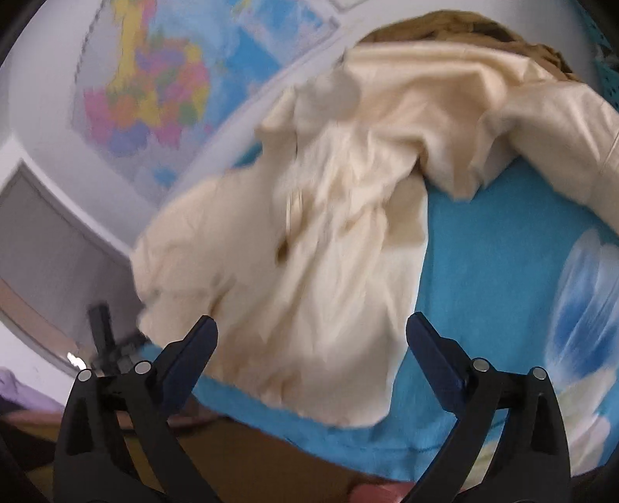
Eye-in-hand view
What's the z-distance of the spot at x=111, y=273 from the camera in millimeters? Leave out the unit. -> 1215
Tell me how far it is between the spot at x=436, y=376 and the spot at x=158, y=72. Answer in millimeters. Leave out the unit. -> 722
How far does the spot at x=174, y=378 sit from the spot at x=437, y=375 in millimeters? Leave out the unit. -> 90
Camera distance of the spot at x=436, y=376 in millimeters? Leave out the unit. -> 69
